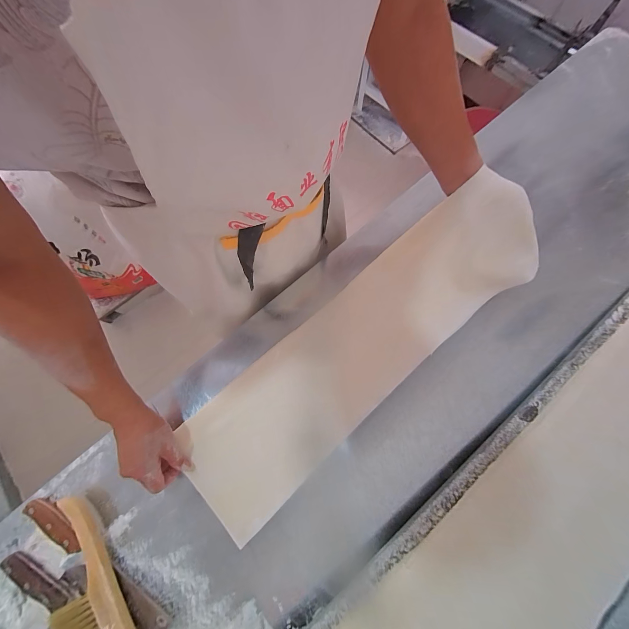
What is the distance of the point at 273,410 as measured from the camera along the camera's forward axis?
1.597 ft

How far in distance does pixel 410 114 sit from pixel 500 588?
70.8 centimetres

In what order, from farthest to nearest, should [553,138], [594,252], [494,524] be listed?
[553,138] → [594,252] → [494,524]

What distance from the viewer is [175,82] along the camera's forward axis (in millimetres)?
149

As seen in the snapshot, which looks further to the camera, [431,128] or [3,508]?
[3,508]

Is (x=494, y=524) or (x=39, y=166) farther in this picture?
(x=494, y=524)

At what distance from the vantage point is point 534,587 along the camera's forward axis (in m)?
0.381

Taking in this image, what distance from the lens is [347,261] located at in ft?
1.940

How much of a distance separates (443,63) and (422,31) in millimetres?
48

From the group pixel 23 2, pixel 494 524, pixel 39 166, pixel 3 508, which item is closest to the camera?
pixel 23 2

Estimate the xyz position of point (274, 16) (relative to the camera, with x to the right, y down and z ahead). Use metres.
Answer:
(-0.021, -0.158, 0.143)

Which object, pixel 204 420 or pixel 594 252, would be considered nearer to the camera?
pixel 204 420

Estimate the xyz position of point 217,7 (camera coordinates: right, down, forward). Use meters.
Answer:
(-0.047, -0.151, 0.132)

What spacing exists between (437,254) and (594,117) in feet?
2.274

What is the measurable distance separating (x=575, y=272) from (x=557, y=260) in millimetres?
49

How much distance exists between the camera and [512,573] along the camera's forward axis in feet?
1.309

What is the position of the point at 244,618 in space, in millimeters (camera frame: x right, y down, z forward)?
(-108, 469, 416)

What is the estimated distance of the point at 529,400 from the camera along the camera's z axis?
48.6 cm

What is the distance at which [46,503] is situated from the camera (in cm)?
45.5

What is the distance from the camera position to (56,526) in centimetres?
43.9

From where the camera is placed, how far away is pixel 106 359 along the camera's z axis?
0.366 m

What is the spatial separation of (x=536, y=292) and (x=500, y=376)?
0.685 feet

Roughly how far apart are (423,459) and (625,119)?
3.502 ft
